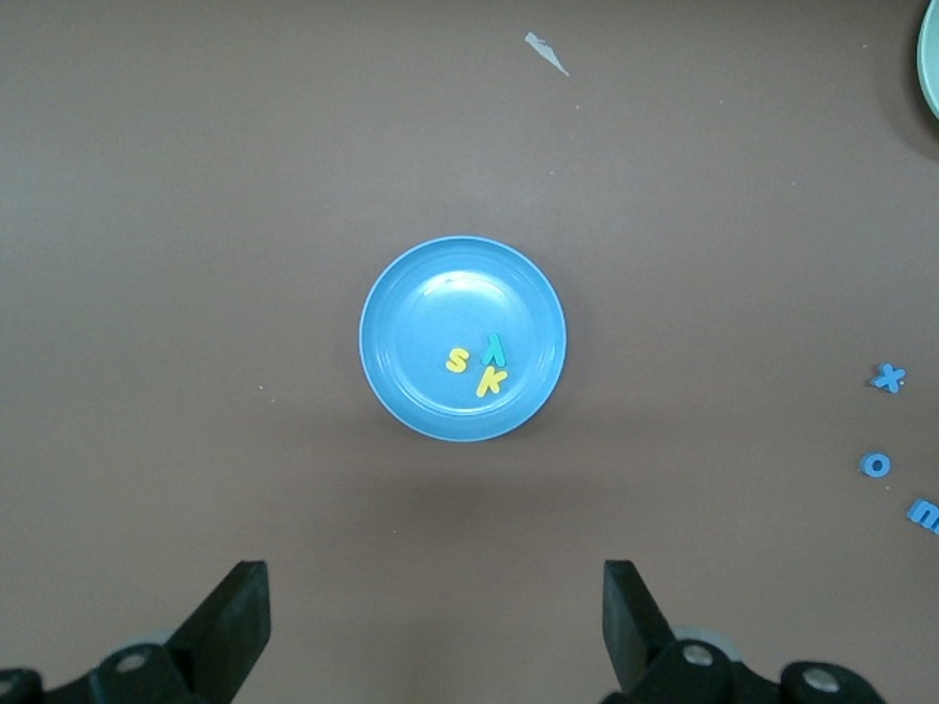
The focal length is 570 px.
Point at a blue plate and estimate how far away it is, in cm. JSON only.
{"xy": [461, 330], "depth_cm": 55.9}
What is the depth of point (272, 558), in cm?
59.5
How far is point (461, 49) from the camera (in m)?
0.536
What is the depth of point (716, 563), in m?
0.584
